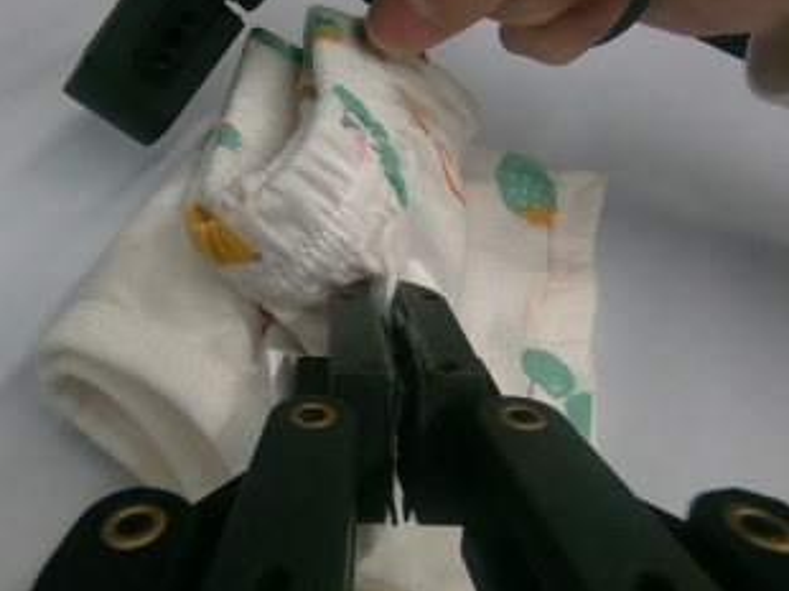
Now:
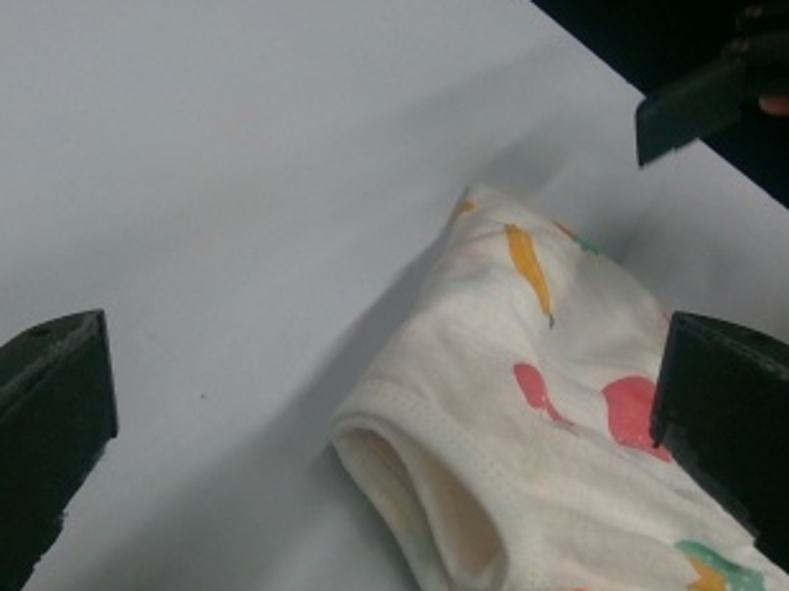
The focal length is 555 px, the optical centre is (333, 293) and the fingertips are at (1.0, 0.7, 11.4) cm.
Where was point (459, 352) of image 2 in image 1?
[178, 242]
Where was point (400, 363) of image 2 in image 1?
[99, 274]
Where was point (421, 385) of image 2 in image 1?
[119, 293]
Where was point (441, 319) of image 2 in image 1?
[159, 210]
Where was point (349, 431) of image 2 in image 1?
[55, 384]
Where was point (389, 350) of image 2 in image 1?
[95, 267]
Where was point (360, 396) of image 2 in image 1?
[52, 331]
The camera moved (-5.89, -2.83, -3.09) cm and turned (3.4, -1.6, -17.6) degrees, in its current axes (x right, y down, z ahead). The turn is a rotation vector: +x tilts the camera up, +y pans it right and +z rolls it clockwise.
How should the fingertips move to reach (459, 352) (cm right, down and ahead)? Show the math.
In image 1: (178, 242)
Lens distortion: small
With the camera's turn undone = (178, 242) rotated by (-3.4, 1.6, 17.6) degrees = (213, 233)
Disparity in x = 213 - 459 = -246 px
Pixels from centre = 213 - 333 = -120 px
Depth = (focal length · move right - pixels from centre · move ahead) / disparity = (555 · (-5.89) - (-120) · (-3.09)) / (-246) = (-3268.95 - 370.8) / (-246) = -3639.75 / (-246) = 14.8 cm
Right of the camera = (x - centre x) · depth / focal length = (459 - 333) · 14.8 / 555 = 3.4 cm
Down from the camera = (y - centre y) · depth / focal length = (352 - 293) · 14.8 / 555 = 1.6 cm
From the fingertips = (right, down, depth) - fingertips = (3.4, 1.6, 14.8) - (1.0, 0.7, 11.4) = (2.4, 0.9, 3.4) cm
Between the fingers? no
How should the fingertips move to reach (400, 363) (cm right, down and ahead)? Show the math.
In image 1: (99, 274)
Lens distortion: small
With the camera's turn undone = (99, 274) rotated by (-3.4, 1.6, 17.6) degrees = (129, 240)
Disparity in x = 129 - 400 = -271 px
Pixels from centre = 129 - 333 = -204 px
Depth = (focal length · move right - pixels from centre · move ahead) / disparity = (555 · (-5.89) - (-204) · (-3.09)) / (-271) = (-3268.95 - 630.36) / (-271) = -3899.31 / (-271) = 14.4 cm
Right of the camera = (x - centre x) · depth / focal length = (400 - 333) · 14.4 / 555 = 1.7 cm
Down from the camera = (y - centre y) · depth / focal length = (363 - 293) · 14.4 / 555 = 1.8 cm
From the fingertips = (right, down, depth) - fingertips = (1.7, 1.8, 14.4) - (1.0, 0.7, 11.4) = (0.7, 1.1, 3.0) cm
Between the fingers? no
